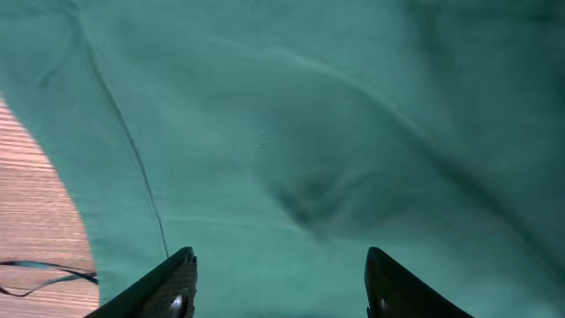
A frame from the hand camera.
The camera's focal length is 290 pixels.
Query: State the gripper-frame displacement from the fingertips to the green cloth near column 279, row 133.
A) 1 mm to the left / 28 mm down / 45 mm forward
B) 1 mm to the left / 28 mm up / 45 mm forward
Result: B
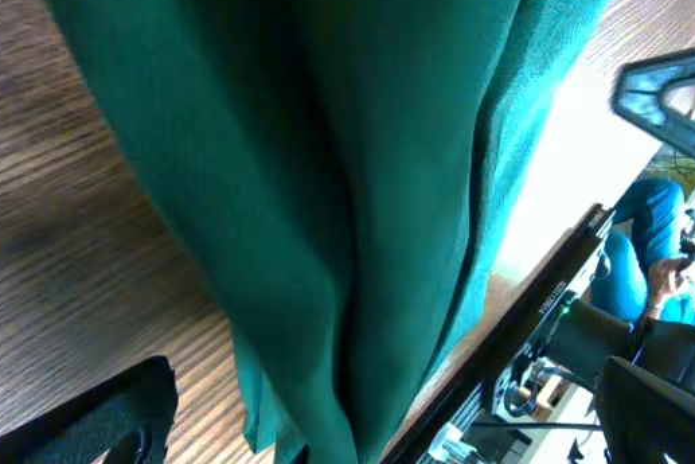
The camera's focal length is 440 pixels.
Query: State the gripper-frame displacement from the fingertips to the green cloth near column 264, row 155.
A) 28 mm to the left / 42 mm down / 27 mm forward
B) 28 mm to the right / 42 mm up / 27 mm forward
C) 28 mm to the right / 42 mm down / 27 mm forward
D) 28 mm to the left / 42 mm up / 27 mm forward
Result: D
